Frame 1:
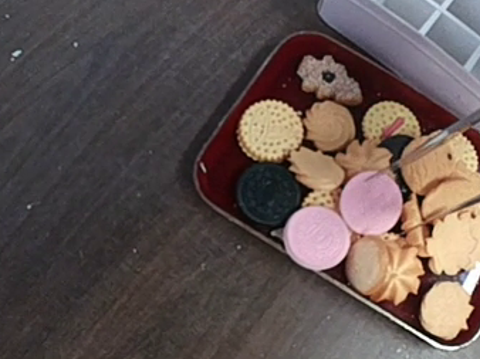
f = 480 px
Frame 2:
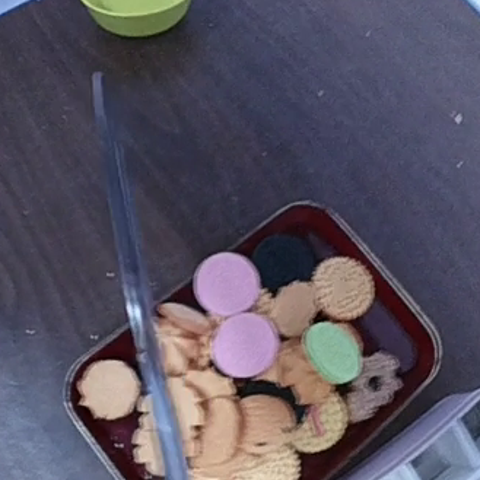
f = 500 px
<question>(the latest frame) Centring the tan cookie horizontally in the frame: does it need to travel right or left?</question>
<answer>right</answer>
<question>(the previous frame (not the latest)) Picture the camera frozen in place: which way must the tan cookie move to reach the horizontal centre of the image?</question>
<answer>left</answer>
